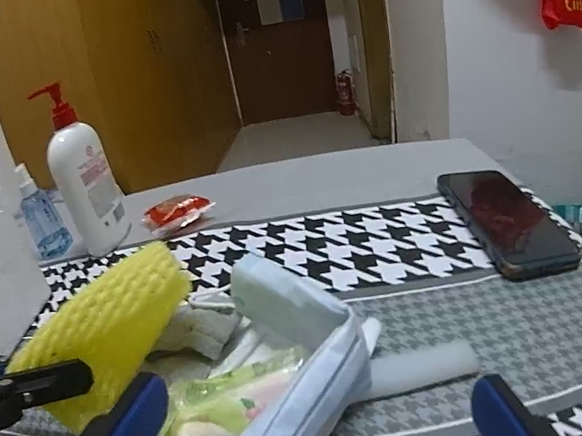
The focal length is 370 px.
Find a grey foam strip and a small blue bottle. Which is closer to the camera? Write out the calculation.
Grey foam strip: pixel (420, 369), depth ≈ 18.8 cm
Small blue bottle: pixel (45, 222), depth ≈ 36.9 cm
Depths: 18.8 < 36.9
Closer to the camera: grey foam strip
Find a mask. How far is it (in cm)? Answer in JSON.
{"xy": [300, 402], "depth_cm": 13.7}
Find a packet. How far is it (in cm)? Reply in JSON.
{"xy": [234, 396], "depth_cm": 15.6}
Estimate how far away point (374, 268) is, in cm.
27.7
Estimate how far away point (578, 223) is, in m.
1.233
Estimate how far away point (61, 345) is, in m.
0.150
